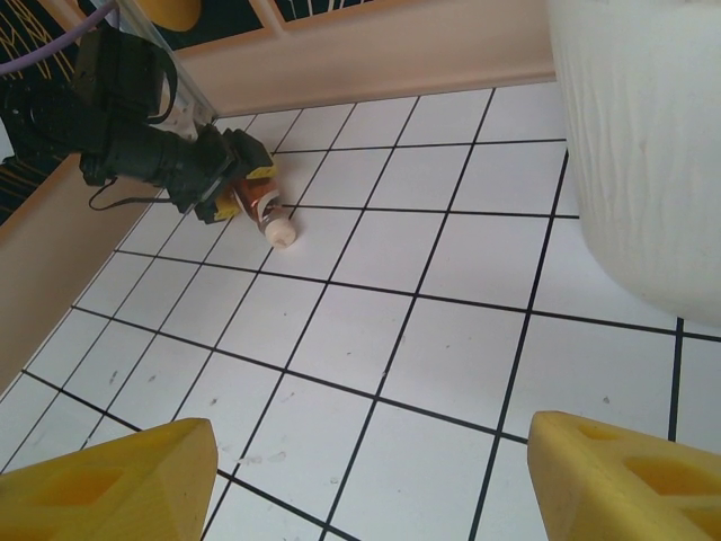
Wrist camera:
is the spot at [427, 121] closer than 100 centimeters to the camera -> yes
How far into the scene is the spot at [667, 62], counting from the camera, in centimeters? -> Around 17 centimeters.
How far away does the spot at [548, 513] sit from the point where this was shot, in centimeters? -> 9 centimeters.
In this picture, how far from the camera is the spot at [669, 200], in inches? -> 9 inches.
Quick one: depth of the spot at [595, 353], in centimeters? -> It's roughly 32 centimeters from the lens.
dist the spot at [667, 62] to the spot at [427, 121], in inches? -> ~15 inches
